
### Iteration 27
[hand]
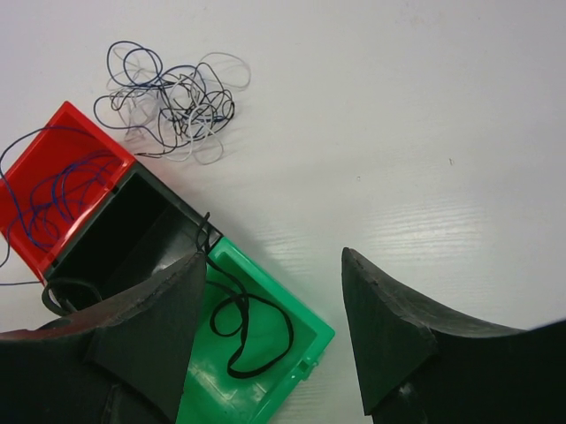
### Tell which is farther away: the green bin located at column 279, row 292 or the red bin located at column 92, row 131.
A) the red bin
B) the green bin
A

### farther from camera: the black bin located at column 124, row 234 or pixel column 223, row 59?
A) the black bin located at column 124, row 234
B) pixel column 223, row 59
B

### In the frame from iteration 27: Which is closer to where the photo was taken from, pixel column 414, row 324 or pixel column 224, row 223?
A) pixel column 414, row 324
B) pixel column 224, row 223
A


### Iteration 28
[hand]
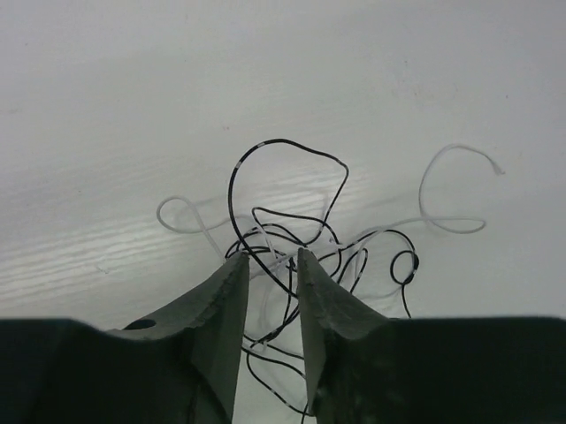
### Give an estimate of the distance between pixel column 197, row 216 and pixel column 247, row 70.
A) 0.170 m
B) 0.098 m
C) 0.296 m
B

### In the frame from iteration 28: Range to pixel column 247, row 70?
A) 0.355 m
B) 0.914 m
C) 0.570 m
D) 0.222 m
D

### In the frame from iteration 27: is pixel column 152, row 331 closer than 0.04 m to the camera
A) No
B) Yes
A

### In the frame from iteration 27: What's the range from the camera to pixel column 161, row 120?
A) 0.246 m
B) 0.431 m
B

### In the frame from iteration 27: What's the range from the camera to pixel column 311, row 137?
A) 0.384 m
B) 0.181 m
A

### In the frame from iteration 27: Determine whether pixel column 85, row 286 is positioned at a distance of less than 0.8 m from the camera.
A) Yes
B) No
A

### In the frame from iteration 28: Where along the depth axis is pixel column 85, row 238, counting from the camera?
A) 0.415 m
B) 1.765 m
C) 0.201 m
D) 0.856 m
C

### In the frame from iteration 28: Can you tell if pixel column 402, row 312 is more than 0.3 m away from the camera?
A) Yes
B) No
B

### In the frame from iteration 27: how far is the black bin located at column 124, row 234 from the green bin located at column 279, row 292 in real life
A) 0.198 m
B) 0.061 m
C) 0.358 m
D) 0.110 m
A

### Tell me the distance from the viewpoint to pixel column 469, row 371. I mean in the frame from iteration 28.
0.031 m

